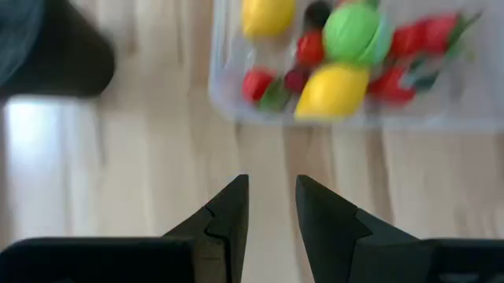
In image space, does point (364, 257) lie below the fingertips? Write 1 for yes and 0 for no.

1

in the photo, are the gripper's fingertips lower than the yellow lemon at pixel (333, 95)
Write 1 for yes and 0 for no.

1

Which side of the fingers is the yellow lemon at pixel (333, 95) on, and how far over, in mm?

right 48

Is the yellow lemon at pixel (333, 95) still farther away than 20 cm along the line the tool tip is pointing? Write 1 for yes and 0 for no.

0

